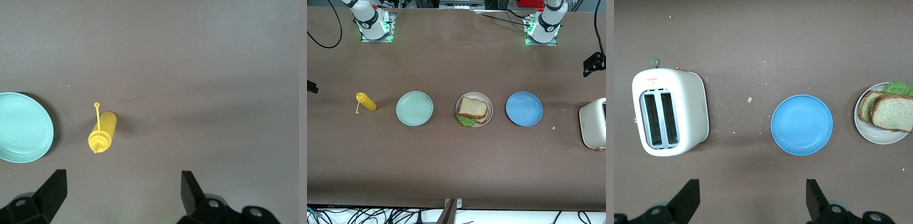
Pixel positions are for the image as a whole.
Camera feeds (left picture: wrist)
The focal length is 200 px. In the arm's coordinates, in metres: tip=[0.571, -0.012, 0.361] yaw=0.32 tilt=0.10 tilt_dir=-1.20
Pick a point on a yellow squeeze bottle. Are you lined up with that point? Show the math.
Yellow squeeze bottle: pixel (102, 132)
Going straight down, the gripper lands at: (132, 97)
Gap right in the picture ≈ -0.058 m
Gap up in the picture ≈ -0.045 m
Picture right, in the arm's axes = (cos(yaw), sin(yaw)) = (cos(0.32), sin(0.32)) = (0.949, 0.315)
Picture up, in the arm's axes = (-sin(yaw), cos(yaw)) = (-0.315, 0.949)
Move = gap right × picture right + gap up × picture up = -0.058 × (0.949, 0.315) + (-0.045) × (-0.315, 0.949) = (-0.041, -0.061) m
Goal = tip + move = (0.571, -0.012) + (-0.041, -0.061) = (0.530, -0.073) m
Length of the move = √((-0.041)² + (-0.061)²) = 0.073 m
Lined up (within 0.02 m)? 0.073 ≥ 0.02, so no
